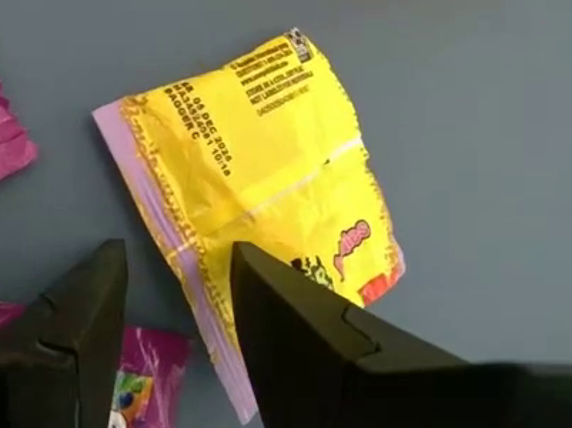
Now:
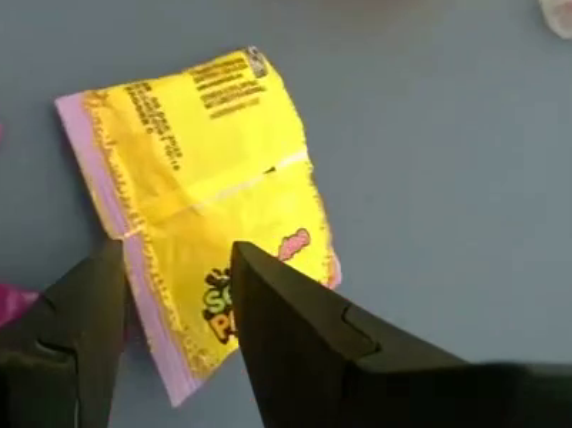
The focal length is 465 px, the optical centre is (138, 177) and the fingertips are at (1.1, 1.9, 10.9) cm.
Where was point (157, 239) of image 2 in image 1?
[212, 250]
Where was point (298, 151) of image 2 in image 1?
[352, 138]
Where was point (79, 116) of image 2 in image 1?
[119, 126]
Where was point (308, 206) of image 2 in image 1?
[366, 195]
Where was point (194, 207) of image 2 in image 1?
[249, 212]
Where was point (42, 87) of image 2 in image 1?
[76, 98]
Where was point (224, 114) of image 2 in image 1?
[273, 108]
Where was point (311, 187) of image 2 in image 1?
[368, 175]
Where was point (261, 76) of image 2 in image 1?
[307, 60]
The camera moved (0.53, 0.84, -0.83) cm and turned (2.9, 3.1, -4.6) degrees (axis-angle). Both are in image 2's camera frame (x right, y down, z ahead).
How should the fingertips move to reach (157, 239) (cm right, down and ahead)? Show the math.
Match in image 1: (212, 250)
Lens distortion: small
With the camera's turn undone = (212, 250) rotated by (-2.9, -3.1, 4.6) degrees = (180, 278)
Parallax in y = 278 − 239 = 39 px
Pixels from centre = 278 − 177 = 101 px
Depth = (focal length × move down − pixels from centre × move ahead) / parallax = (465 × 0.84 − 101 × (-0.83)) / 39 = (390.6 − (-83.83)) / 39 = 474.43 / 39 = 12.2 cm
Right of the camera = (x − centre x) × depth / focal length = (157 − 138) × 12.2 / 465 = 0.5 cm
Down from the camera = (y − centre y) × depth / focal length = (239 − 177) × 12.2 / 465 = 1.6 cm
From the fingertips = (right, down, depth) − fingertips = (0.5, 1.6, 12.2) − (1.1, 1.9, 10.9) = (-0.6, -0.3, 1.3) cm
Between the fingers? maybe
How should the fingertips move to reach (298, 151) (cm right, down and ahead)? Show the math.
Match in image 1: (352, 138)
Lens distortion: small
With the camera's turn undone = (352, 138) rotated by (-2.9, -3.1, 4.6) degrees = (323, 178)
Parallax in y = 178 − 151 = 27 px
Pixels from centre = 178 − 177 = 1 px
Depth = (focal length × move down − pixels from centre × move ahead) / parallax = (465 × 0.84 − 1 × (-0.83)) / 27 = (390.6 − (-0.83)) / 27 = 391.43 / 27 = 14.5 cm
Right of the camera = (x − centre x) × depth / focal length = (298 − 138) × 14.5 / 465 = 5.0 cm
Down from the camera = (y − centre y) × depth / focal length = (151 − 177) × 14.5 / 465 = -0.8 cm
From the fingertips = (right, down, depth) − fingertips = (5.0, -0.8, 14.5) − (1.1, 1.9, 10.9) = (3.9, -2.7, 3.6) cm
Between the fingers? no
